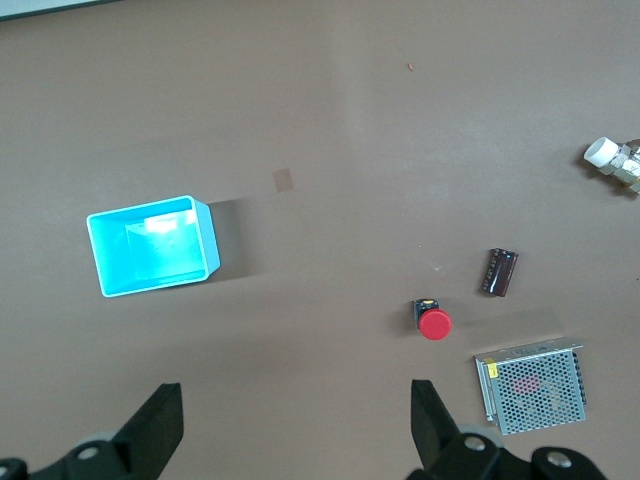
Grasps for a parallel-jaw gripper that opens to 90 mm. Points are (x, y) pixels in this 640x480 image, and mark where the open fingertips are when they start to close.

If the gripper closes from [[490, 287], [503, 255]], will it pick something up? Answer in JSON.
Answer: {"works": false, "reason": "too_narrow"}

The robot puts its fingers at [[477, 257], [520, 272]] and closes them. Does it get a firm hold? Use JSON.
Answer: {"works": true}

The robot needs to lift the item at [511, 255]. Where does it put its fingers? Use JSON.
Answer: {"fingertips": [[480, 266], [513, 276]]}

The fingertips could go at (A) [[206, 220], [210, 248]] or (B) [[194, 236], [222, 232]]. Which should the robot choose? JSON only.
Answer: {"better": "B", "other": "too_narrow"}

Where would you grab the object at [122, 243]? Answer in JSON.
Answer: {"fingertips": [[147, 198], [149, 219]]}

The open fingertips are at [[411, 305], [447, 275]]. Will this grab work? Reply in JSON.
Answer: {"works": false, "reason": "slips"}

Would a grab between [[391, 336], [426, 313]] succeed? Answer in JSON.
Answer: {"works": false, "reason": "finger_hits_object"}

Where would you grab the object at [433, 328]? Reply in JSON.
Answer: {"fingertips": [[411, 332], [448, 304]]}

